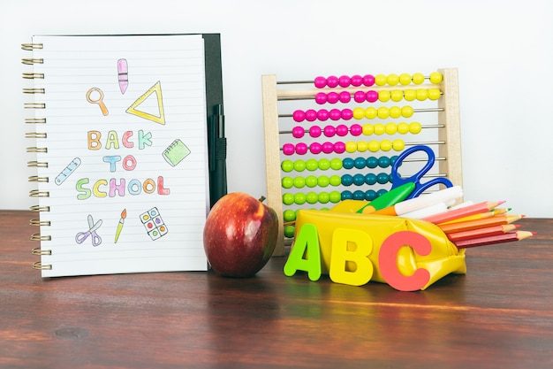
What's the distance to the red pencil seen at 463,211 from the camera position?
97.2cm
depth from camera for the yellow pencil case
96.8cm
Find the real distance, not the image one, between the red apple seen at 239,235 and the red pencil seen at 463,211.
20.4cm
